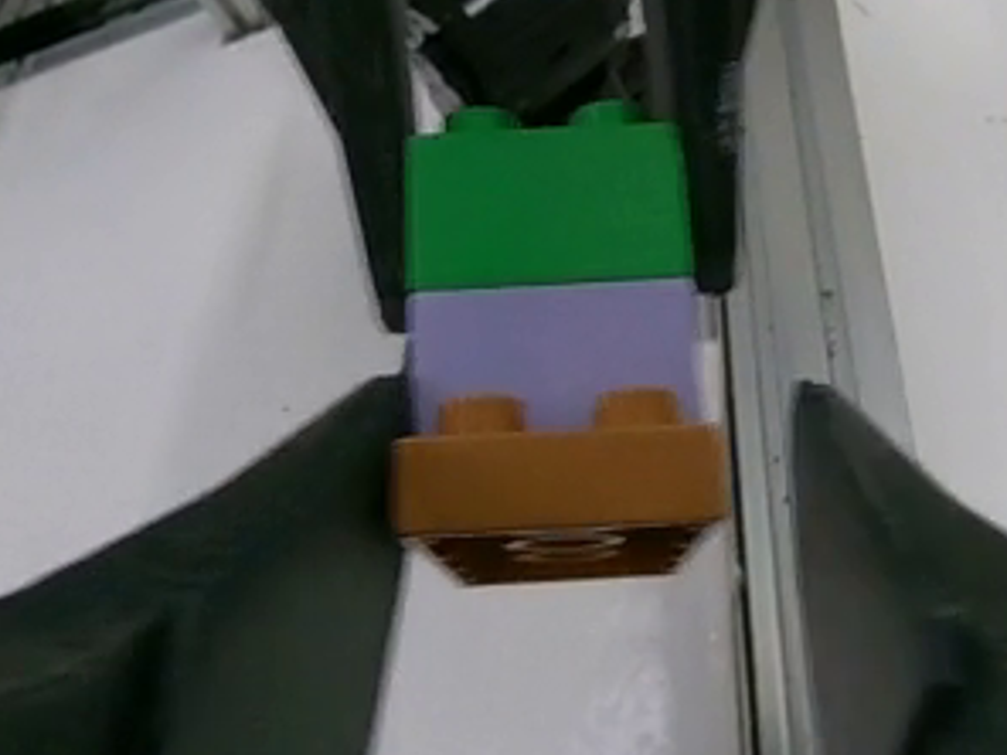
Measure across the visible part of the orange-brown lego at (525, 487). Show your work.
Real size ≈ 3.2 cm
Edges: (392, 494), (725, 479)
Apparent size = √((725 - 392)² + (494 - 479)²) = 333 px
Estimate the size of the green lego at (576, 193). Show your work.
Real size ≈ 3.1 cm
Edges: (409, 203), (680, 188)
Apparent size = √((680 - 409)² + (203 - 188)²) = 271 px
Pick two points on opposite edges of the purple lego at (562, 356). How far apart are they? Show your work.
Real size ≈ 3.1 cm
Edges: (409, 365), (694, 349)
Apparent size = √((694 - 409)² + (365 - 349)²) = 285 px
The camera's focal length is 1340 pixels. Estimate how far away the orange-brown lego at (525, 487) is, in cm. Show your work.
Depth = focal length × real size / apparent size = 1340 × 3.2 / 333 = 12.9 cm
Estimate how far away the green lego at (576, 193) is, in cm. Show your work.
Depth = focal length × real size / apparent size = 1340 × 3.1 / 271 = 15.3 cm
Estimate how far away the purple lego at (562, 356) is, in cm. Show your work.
Depth = focal length × real size / apparent size = 1340 × 3.1 / 285 = 14.6 cm
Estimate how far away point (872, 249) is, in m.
0.536
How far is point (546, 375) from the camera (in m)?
0.145
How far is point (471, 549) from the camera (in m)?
0.134
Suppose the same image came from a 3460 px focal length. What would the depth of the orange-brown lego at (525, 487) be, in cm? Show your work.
Depth = focal length × real size / apparent size = 3460 × 3.2 / 333 = 33.2 cm
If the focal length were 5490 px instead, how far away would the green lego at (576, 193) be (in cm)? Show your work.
Depth = focal length × real size / apparent size = 5490 × 3.1 / 271 = 62.8 cm
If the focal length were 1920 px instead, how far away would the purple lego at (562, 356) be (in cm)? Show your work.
Depth = focal length × real size / apparent size = 1920 × 3.1 / 285 = 20.9 cm
